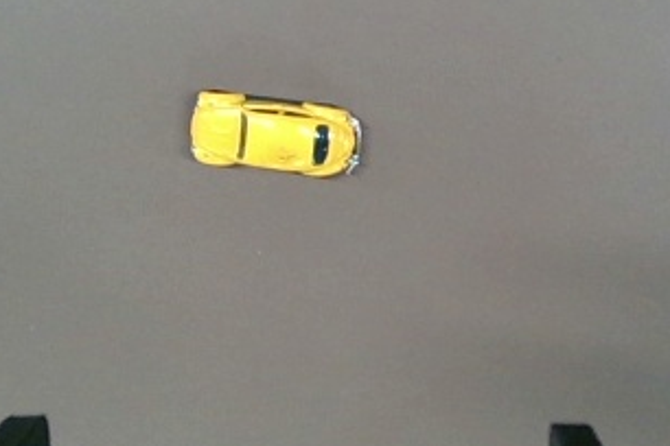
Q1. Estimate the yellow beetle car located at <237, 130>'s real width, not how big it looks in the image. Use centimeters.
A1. 4.4

